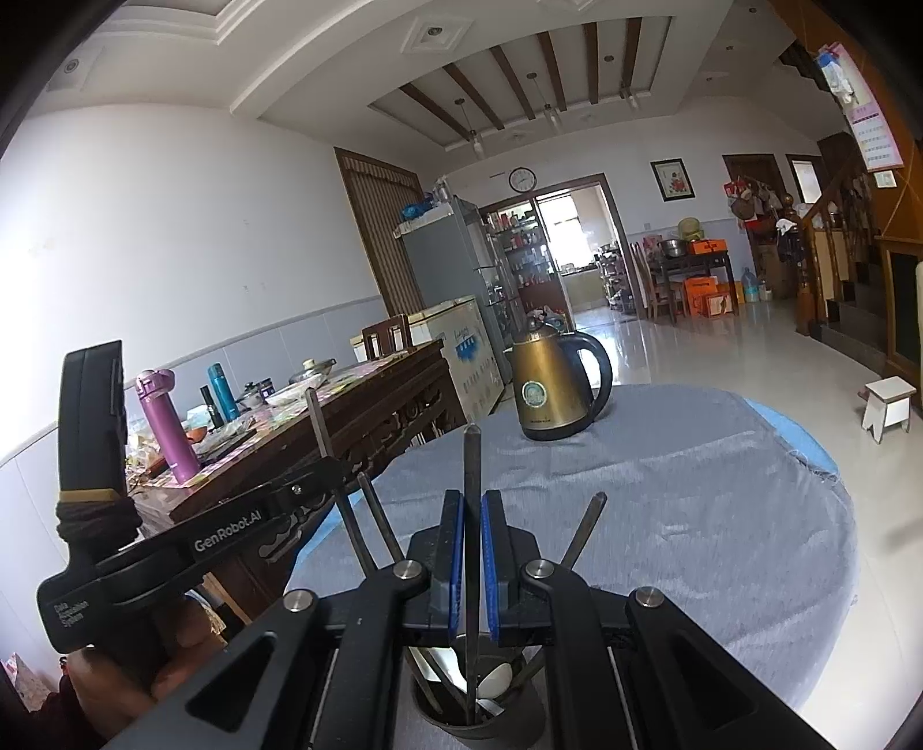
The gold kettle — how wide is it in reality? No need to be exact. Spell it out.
Nineteen centimetres

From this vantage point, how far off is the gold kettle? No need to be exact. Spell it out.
Sixty-five centimetres

